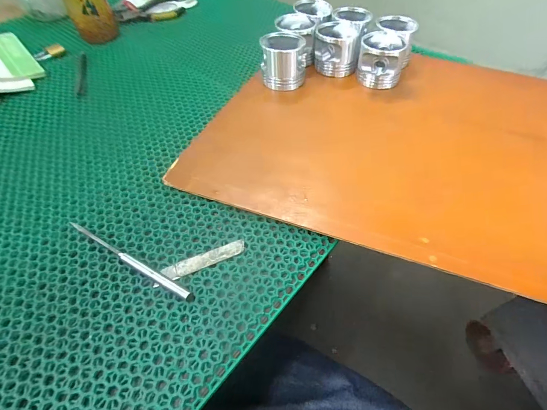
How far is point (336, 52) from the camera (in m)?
0.527
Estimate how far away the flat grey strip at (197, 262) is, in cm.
33.4
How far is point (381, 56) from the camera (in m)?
0.503
